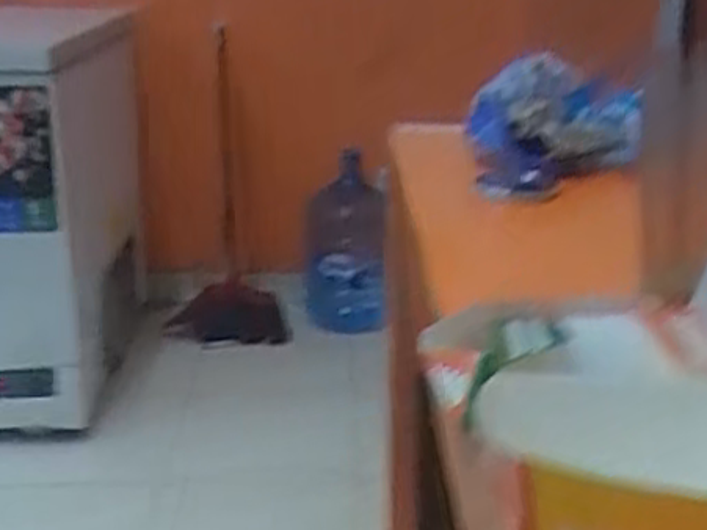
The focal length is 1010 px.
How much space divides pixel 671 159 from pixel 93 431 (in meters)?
1.627

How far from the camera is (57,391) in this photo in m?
1.963

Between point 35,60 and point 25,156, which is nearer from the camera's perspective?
point 35,60

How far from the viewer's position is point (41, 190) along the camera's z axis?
1.842 m

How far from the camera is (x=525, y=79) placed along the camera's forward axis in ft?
2.832

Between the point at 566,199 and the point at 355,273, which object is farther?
the point at 355,273

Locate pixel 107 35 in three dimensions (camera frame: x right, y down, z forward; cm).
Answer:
(-41.0, -38.3, 168.4)

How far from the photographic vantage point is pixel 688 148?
1.940 ft

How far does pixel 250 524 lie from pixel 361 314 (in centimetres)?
64.1

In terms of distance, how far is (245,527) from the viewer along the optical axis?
177.9cm

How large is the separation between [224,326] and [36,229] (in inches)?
23.50

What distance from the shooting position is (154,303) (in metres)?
2.621

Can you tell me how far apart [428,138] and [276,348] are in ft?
4.676

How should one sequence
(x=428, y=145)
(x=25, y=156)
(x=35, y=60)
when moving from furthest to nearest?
(x=25, y=156)
(x=35, y=60)
(x=428, y=145)

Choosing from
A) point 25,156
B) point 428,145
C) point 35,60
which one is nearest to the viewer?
point 428,145

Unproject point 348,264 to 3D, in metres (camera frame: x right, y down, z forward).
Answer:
(-0.011, -0.002, 2.277)

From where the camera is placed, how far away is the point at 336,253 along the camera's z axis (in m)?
2.250

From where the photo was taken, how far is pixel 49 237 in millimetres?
1874

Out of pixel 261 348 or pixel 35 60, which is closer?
pixel 35 60

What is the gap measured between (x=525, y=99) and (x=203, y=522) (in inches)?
46.56

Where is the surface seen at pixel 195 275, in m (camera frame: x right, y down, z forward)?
(-0.404, 0.026, 2.573)

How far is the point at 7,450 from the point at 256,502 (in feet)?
1.764

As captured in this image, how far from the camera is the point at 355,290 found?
2.289 meters
